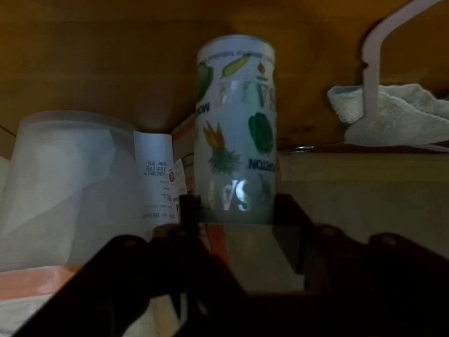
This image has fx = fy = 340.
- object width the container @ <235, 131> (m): 0.039
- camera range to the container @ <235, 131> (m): 0.157
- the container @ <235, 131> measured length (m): 0.088
